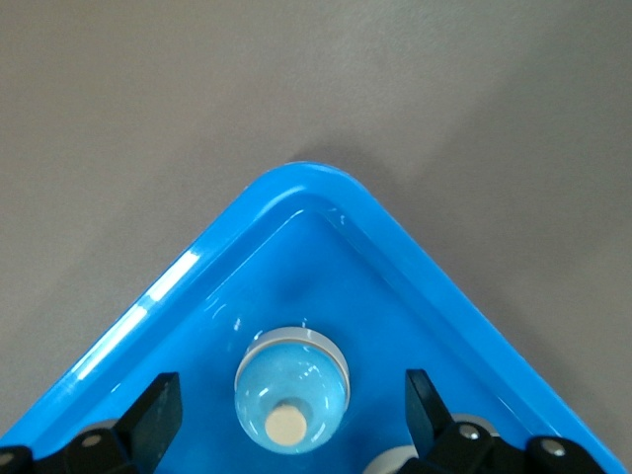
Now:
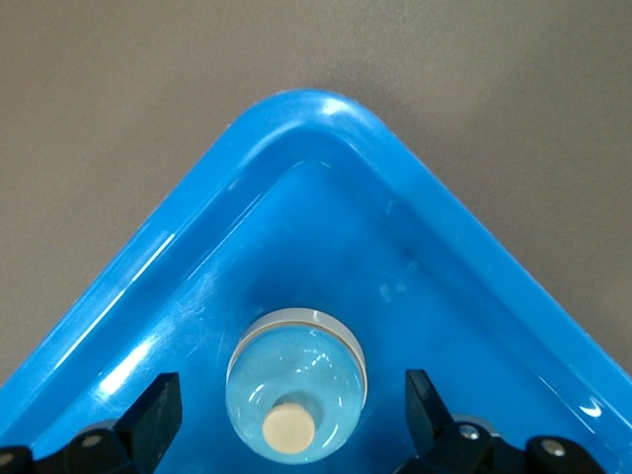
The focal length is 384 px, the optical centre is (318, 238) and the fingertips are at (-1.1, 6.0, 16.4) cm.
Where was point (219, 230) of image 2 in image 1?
[233, 264]
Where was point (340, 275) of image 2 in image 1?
[329, 301]
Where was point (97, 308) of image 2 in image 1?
[129, 326]
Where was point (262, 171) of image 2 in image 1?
[270, 220]
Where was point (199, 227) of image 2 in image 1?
[218, 263]
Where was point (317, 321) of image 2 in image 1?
[310, 339]
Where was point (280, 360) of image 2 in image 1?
[280, 371]
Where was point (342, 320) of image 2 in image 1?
[331, 338]
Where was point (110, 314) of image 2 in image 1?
[140, 331]
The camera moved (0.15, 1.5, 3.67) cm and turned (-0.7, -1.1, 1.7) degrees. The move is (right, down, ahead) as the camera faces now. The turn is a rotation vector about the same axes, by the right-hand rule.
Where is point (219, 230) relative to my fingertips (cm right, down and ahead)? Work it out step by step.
In image 1: (233, 264)
Lens distortion: small
Without the rotation = (233, 264) rotated by (0.7, 1.1, -1.7) degrees = (241, 262)
Disparity in y = 262 - 230 = 32 px
Pixels from centre = 262 - 238 = 24 px
Depth = (focal length · move down - pixels from centre · move ahead) / disparity = (384 · 1.5 - 24 · 3.67) / 32 = (576 - 88.08) / 32 = 487.92 / 32 = 15.2 cm
Right of the camera = (x - centre x) · depth / focal length = (219 - 318) · 15.2 / 384 = -3.9 cm
Down from the camera = (y - centre y) · depth / focal length = (230 - 238) · 15.2 / 384 = -0.3 cm
Offset = (right, down, depth) - fingertips = (-3.9, -0.3, 15.2) - (-1.1, 6.0, 16.4) = (-2.8, -6.3, -1.2) cm
Between the fingers? no
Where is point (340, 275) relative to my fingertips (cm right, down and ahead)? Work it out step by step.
In image 1: (329, 301)
Lens distortion: small
Without the rotation = (329, 301) rotated by (0.7, 1.1, -1.7) degrees = (338, 296)
Disparity in y = 296 - 275 = 21 px
Pixels from centre = 296 - 238 = 58 px
Depth = (focal length · move down - pixels from centre · move ahead) / disparity = (384 · 1.5 - 58 · 3.67) / 21 = (576 - 212.86) / 21 = 363.14 / 21 = 17.3 cm
Right of the camera = (x - centre x) · depth / focal length = (340 - 318) · 17.3 / 384 = 1.0 cm
Down from the camera = (y - centre y) · depth / focal length = (275 - 238) · 17.3 / 384 = 1.7 cm
Offset = (right, down, depth) - fingertips = (1.0, 1.7, 17.3) - (-1.1, 6.0, 16.4) = (2.1, -4.3, 0.9) cm
Between the fingers? no
